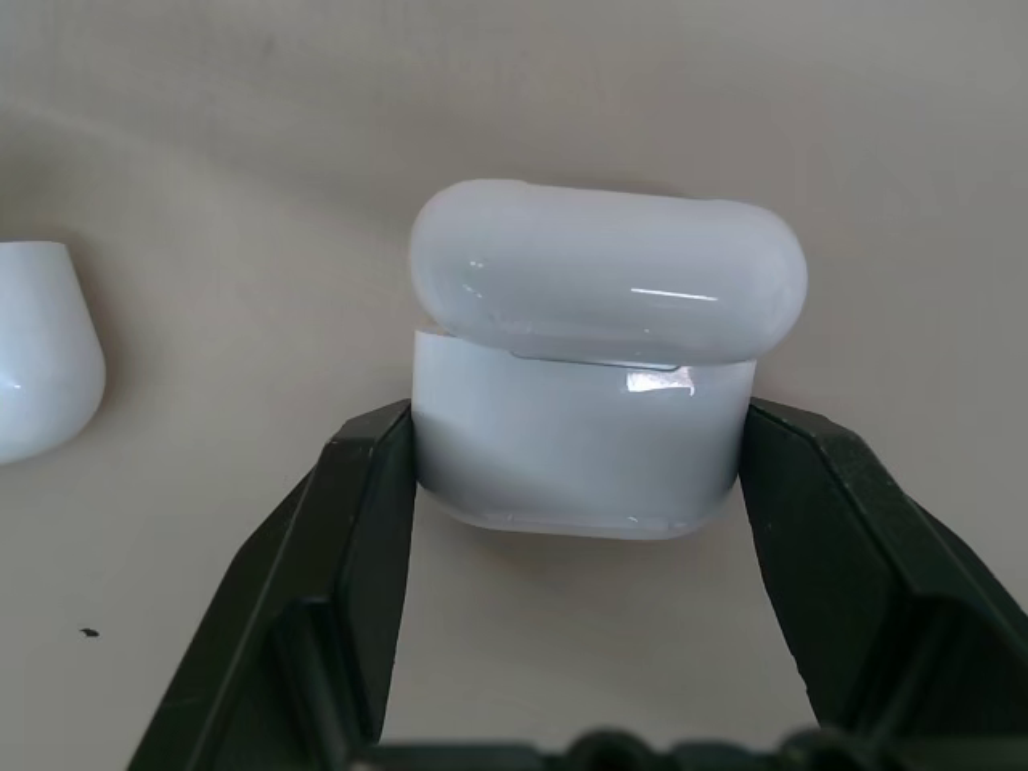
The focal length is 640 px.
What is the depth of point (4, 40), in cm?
9.3
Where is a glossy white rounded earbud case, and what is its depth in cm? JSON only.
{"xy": [607, 320], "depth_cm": 7.7}
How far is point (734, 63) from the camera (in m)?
0.093
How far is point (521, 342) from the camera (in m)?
0.082
